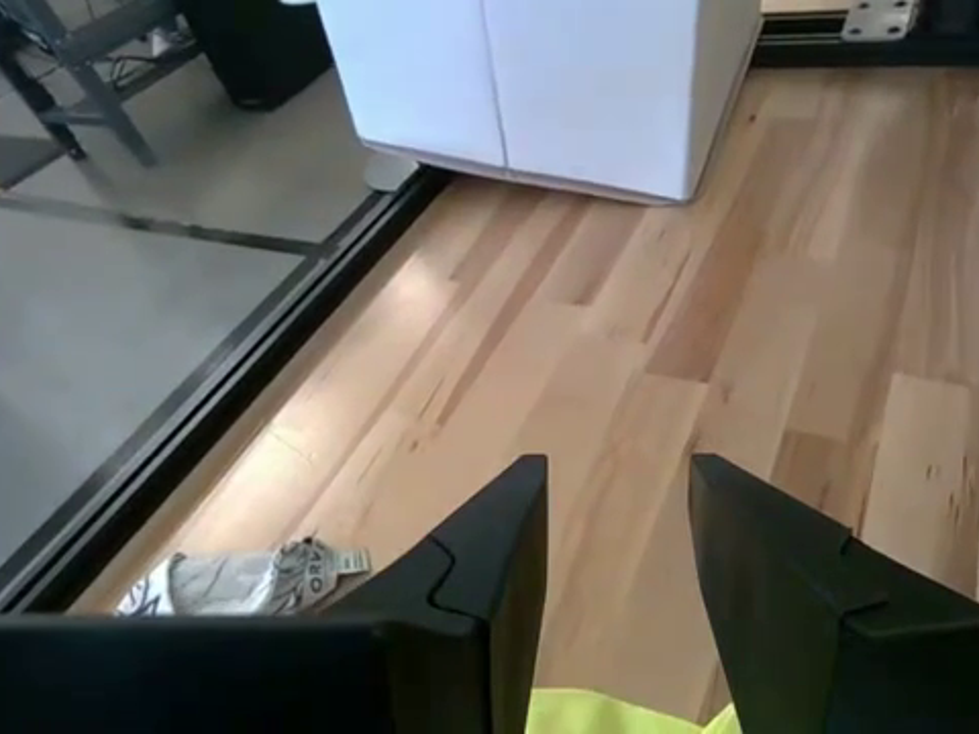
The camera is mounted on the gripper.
**Question:** In the wrist view, how should the gripper be shifted to sit in line with the grey-white patterned cloth near (278, 582)?
**Answer:** 14.6 centimeters to the left, then 14.2 centimeters down.

**Question:** In the direction the gripper is pointing, how far off is the grey-white patterned cloth near (278, 582)?
**Answer:** 15.9 centimeters.

